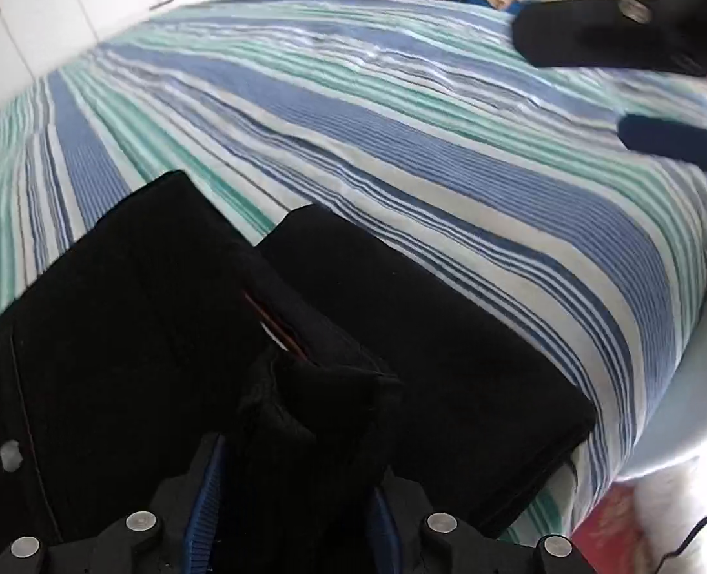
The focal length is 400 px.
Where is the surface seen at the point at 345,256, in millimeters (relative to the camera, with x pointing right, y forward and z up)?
(-4, 196, 15)

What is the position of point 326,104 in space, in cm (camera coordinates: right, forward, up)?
(-2.0, 34.9, 17.4)

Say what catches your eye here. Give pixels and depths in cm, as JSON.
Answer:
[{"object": "black pants", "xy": [423, 356], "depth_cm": 15.6}]

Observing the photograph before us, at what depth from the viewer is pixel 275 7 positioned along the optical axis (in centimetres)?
77.3

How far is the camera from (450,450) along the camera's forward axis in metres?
0.129

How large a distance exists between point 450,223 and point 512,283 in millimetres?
54

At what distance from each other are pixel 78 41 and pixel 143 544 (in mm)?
2402

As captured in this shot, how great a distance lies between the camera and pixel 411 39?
484 mm

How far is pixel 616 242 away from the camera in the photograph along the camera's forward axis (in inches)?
8.01

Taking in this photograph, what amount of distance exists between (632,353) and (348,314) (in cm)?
14.0

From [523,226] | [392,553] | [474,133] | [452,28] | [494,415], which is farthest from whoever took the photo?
[452,28]

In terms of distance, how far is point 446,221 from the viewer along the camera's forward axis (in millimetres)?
224

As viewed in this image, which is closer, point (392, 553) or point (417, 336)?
point (392, 553)

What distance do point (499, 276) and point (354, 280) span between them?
74mm

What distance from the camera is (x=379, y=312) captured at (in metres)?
0.174

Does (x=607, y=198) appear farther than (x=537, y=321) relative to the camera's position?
Yes

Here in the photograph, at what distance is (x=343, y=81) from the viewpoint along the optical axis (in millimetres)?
387

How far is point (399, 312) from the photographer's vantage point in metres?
0.172
